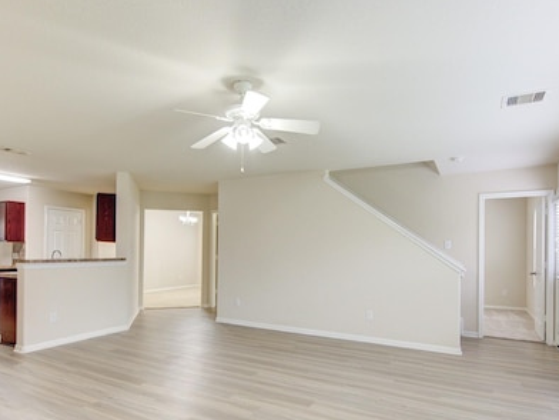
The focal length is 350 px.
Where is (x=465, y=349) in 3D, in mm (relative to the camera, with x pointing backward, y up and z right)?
(-4442, -1810, 2389)

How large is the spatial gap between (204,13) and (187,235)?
9279 mm

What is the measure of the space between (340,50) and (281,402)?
258 centimetres

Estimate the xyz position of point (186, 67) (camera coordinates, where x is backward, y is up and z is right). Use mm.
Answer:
(-2330, 882, -597)

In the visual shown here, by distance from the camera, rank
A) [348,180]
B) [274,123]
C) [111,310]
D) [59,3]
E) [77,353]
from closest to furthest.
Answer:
[59,3] → [274,123] → [77,353] → [111,310] → [348,180]

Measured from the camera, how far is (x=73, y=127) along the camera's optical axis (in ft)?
11.5

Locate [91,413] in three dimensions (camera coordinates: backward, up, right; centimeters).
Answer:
(-247, -153, -140)

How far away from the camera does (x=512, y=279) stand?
299 inches

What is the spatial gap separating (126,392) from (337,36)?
3.11 m

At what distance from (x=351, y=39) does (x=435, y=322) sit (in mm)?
3727

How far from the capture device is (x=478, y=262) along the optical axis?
521 centimetres

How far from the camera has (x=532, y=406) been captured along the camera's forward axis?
2.75 m

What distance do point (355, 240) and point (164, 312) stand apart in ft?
13.6

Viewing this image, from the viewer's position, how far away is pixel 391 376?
3.41m

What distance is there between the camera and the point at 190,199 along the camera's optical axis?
7.67 meters

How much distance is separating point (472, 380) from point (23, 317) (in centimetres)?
497

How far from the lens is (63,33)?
1.98 meters

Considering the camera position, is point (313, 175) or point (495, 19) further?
point (313, 175)

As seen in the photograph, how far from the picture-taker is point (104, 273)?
16.7 ft

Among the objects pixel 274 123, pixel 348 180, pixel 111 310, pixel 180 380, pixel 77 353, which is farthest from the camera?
pixel 348 180

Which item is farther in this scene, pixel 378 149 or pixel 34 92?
pixel 378 149

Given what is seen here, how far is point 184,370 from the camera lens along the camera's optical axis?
346 centimetres

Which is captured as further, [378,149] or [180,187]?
[180,187]
